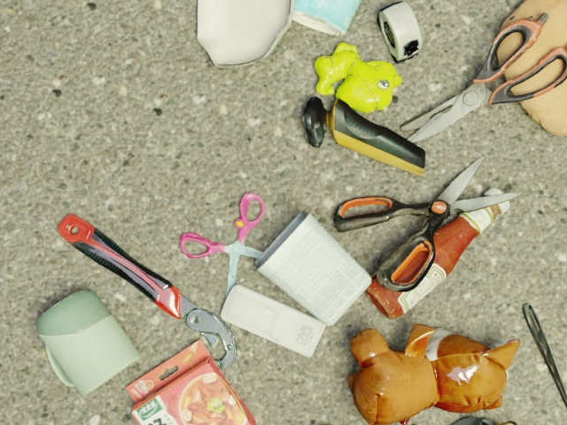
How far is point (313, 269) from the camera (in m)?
0.926
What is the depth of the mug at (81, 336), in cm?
97.8
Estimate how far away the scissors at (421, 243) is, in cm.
97.8
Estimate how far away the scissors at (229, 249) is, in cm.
100.9
